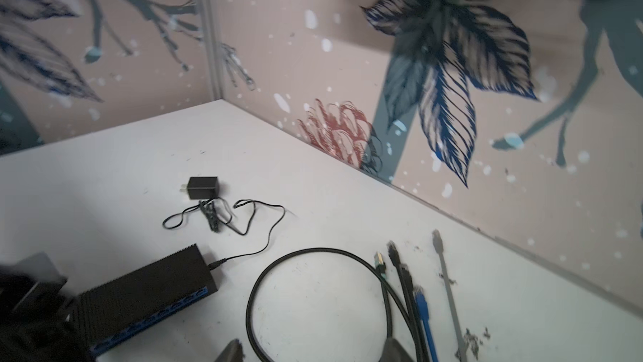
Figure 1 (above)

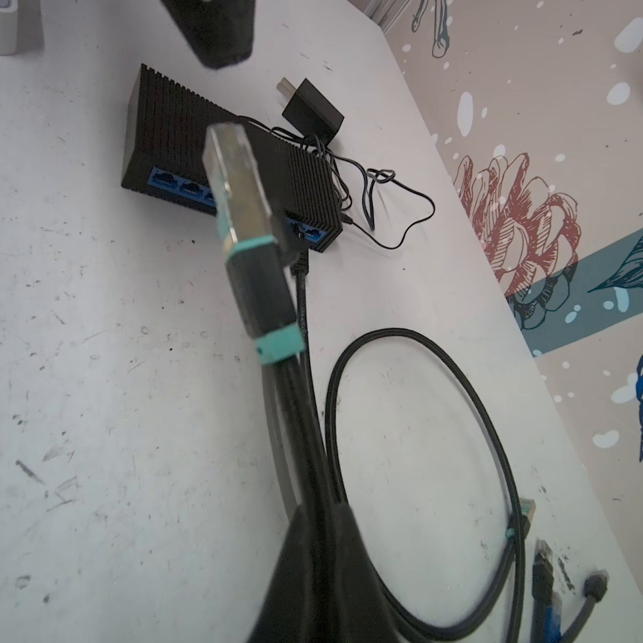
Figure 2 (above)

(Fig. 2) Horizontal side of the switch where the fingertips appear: right
